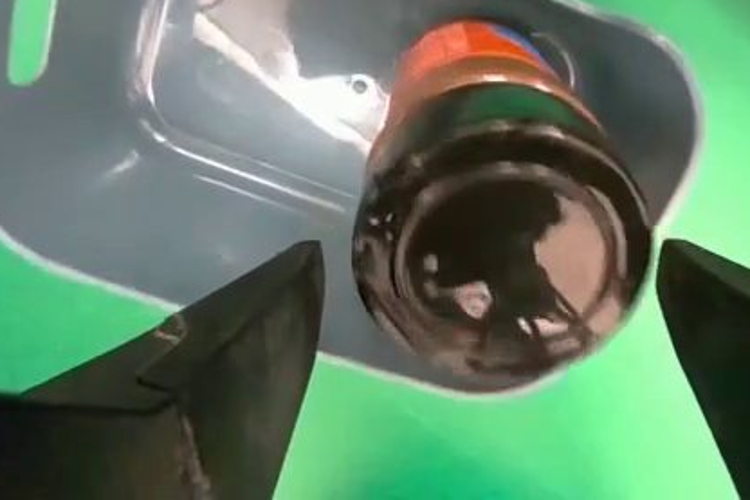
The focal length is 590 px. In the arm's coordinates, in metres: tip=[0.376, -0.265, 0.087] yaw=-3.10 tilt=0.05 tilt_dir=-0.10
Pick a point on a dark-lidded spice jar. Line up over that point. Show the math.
Dark-lidded spice jar: pixel (505, 257)
Spot straight below the gripper: (507, 272)
Offset right in the picture ≈ -0.001 m
Offset up in the picture ≈ 0.015 m
Picture right, in the arm's axes = (cos(yaw), sin(yaw)) = (cos(-3.10), sin(-3.10)) = (-0.999, -0.042)
Picture up, in the arm's axes = (-sin(yaw), cos(yaw)) = (0.042, -0.999)
Move = offset right × picture right + offset up × picture up = -0.001 × (-0.999, -0.042) + 0.015 × (0.042, -0.999) = (0.002, -0.015) m
Target = tip + move = (0.376, -0.265) + (0.002, -0.015) = (0.378, -0.280) m
Distance to move = √(0.002² + (-0.015)²) = 0.015 m
Lined up before moving (within 0.02 m)? 0.015 < 0.02, so yes
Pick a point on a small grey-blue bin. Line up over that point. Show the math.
Small grey-blue bin: pixel (94, 121)
Spot straight below the gripper: (507, 272)
Offset right in the picture ≈ -0.112 m
Offset up in the picture ≈ 0.012 m
Picture right, in the arm's axes = (cos(yaw), sin(yaw)) = (cos(-3.10), sin(-3.10)) = (-0.999, -0.042)
Picture up, in the arm's axes = (-sin(yaw), cos(yaw)) = (0.042, -0.999)
Move = offset right × picture right + offset up × picture up = -0.112 × (-0.999, -0.042) + 0.012 × (0.042, -0.999) = (0.112, -0.007) m
Target = tip + move = (0.376, -0.265) + (0.112, -0.007) = (0.488, -0.272) m
Distance to move = √(0.112² + (-0.007)²) = 0.112 m
Lined up before moving (within 0.02 m)? 0.112 ≥ 0.02, so no
